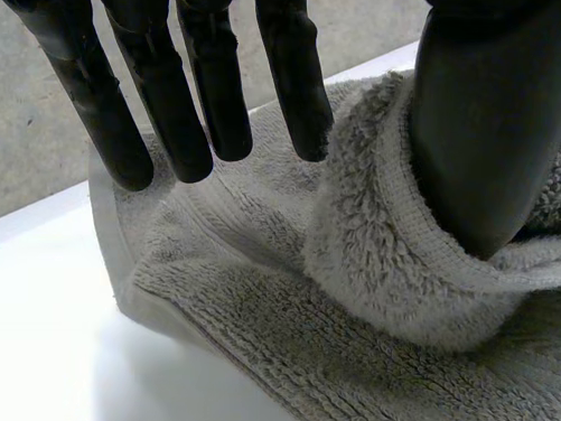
which one is more distant point <340, 74> or point <48, 91>
Answer:
point <340, 74>
So how far away from us is point <374, 36> in this picture, in millimetres? Roughly is fine.
Answer:
820
Point <255, 55> or point <0, 74>, which one's closer?
Answer:
point <0, 74>
What distance separates point <0, 31> from the camera, in millimetres? Roughly is fine.
Answer:
547
Camera distance of point <9, 69>, in millimetres? Roughly is fine.
Answer:
561
